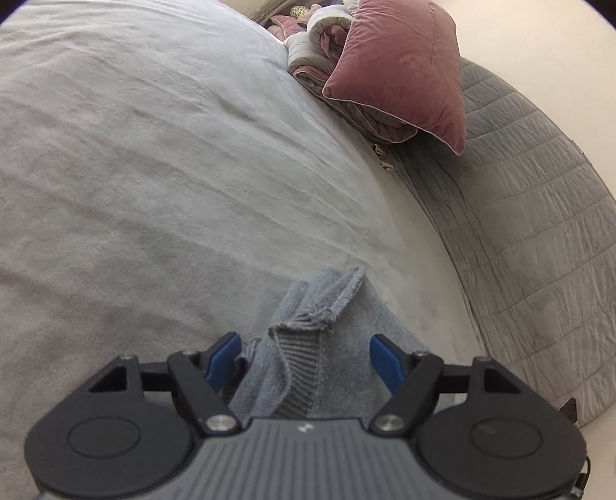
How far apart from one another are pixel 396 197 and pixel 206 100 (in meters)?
0.489

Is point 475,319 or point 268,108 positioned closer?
point 268,108

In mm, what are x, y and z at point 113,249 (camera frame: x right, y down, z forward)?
(-91, -10, 114)

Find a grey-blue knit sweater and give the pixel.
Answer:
[320,327]

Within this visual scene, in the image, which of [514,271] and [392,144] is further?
[392,144]

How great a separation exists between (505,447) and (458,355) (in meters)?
0.460

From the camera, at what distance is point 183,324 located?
12.6 cm

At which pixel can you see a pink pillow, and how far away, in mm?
(404, 69), 533 mm

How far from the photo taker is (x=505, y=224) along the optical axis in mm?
634

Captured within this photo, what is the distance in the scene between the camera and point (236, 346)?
12.7 cm

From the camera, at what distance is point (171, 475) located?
0.042 m

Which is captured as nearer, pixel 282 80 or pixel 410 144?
pixel 282 80

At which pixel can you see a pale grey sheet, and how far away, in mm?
(154, 173), 161 mm

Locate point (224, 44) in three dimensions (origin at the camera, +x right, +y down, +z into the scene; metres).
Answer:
(-0.161, -0.453, 0.423)

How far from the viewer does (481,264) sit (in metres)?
0.657

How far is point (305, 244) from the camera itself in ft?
0.848

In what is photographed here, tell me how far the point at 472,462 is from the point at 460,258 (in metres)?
0.760

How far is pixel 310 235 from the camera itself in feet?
0.893

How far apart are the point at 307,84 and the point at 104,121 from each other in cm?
68.3

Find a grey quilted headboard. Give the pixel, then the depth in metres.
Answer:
(520, 212), 0.619 metres

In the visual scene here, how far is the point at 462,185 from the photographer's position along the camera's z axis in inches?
29.17
